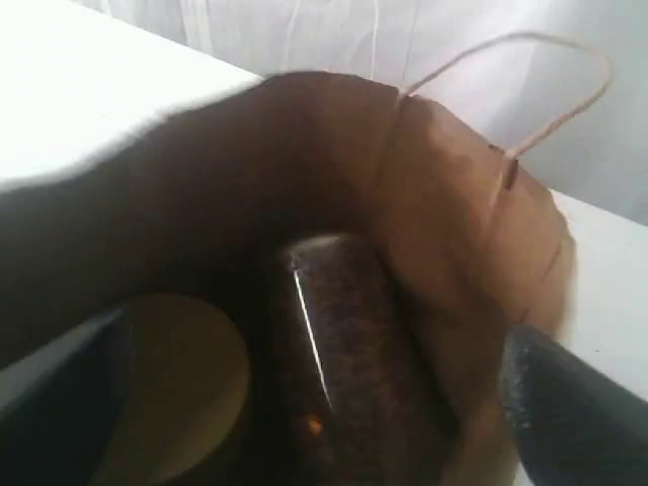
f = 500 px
the spot at pixel (599, 22) depth value	0.497 metres
the spot at pixel (203, 90) to the spot at pixel (633, 214) straight line	0.560 metres
estimated depth of the spot at pixel (633, 214)	0.609 metres
distant one of the spot at pixel (585, 20), the spot at pixel (339, 52)	the spot at pixel (339, 52)
the spot at pixel (585, 20) ↔ the spot at pixel (599, 22) distance	0.013 metres
sensor-to-spot at pixel (213, 81) distance	0.678 metres
est. distance the spot at pixel (213, 81) to the spot at pixel (339, 52)	0.176 metres
